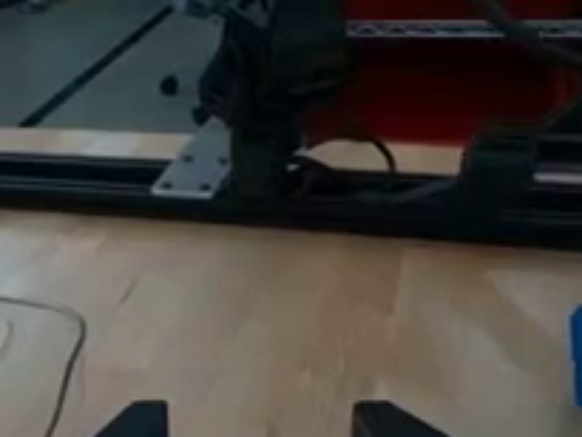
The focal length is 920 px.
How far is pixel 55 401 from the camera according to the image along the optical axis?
50.0cm

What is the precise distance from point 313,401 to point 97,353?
0.450 feet

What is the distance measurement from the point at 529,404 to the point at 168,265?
268 mm

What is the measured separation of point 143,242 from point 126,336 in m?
0.133

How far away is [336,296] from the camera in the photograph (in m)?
0.607

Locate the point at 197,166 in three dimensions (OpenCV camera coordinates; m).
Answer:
(-0.078, -0.042, 0.746)

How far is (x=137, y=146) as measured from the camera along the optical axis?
2.752ft

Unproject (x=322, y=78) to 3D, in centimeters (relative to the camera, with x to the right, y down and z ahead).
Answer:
(1.9, -9.5, 64.7)

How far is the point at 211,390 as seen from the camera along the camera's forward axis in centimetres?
51.2

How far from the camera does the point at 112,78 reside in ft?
11.897

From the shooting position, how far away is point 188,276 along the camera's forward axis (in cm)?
63.1

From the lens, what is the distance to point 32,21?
4614 mm

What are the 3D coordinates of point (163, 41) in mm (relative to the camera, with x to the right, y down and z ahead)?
(-586, -791, 4160)

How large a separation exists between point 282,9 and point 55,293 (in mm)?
241

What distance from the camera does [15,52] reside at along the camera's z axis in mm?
4046

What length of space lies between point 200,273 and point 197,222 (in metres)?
0.081

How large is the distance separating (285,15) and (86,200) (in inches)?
8.83

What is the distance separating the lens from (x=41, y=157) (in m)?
0.801
